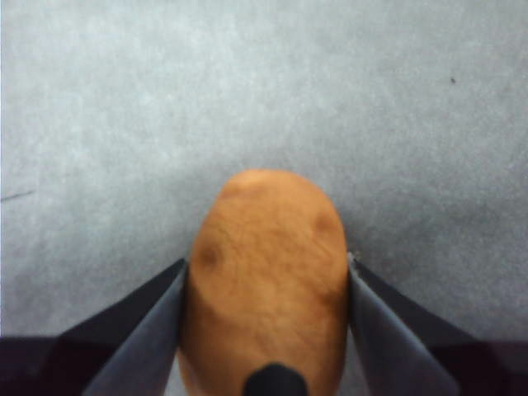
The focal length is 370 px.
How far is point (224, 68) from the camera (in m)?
0.22
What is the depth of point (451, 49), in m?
0.21
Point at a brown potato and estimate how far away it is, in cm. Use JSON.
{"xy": [266, 288], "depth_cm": 9.6}
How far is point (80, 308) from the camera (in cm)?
17.0
